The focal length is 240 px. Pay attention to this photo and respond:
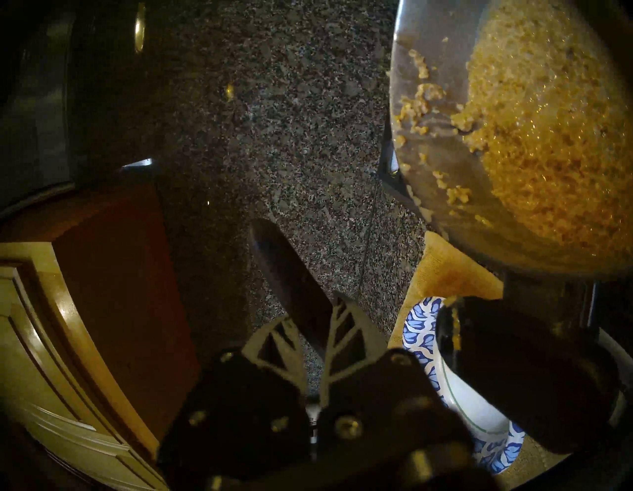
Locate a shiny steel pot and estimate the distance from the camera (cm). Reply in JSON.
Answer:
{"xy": [427, 113], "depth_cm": 15.4}

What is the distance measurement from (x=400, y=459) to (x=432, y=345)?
0.28 m

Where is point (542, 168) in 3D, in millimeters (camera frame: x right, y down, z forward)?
(121, -39, 104)

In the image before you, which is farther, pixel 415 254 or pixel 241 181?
pixel 241 181

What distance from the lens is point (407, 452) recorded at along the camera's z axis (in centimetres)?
4.3

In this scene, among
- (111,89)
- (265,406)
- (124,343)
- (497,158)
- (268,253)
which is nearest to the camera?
(265,406)

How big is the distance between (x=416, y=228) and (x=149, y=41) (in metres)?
0.56

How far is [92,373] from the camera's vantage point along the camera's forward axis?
28.4cm

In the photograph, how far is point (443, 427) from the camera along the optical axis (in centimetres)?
4.8

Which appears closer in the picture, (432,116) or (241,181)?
(432,116)

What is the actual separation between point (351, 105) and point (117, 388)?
2.032 feet

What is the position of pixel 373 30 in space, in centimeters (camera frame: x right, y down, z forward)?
(11.2, -38.9, 38.0)

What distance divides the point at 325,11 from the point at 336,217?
39.2 cm

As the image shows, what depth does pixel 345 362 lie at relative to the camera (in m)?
0.08

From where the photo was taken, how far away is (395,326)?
0.42 m

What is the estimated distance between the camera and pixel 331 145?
46.3 cm

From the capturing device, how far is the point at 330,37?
38.0 centimetres

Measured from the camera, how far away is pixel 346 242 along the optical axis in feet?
1.83
